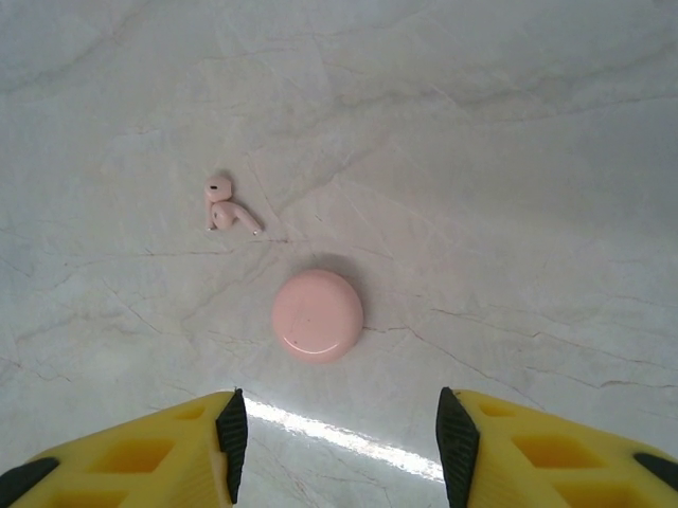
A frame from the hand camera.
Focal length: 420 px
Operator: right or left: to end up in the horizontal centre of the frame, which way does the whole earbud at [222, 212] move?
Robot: right
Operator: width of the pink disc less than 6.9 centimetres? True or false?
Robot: true
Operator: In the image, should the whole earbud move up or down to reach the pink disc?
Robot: down
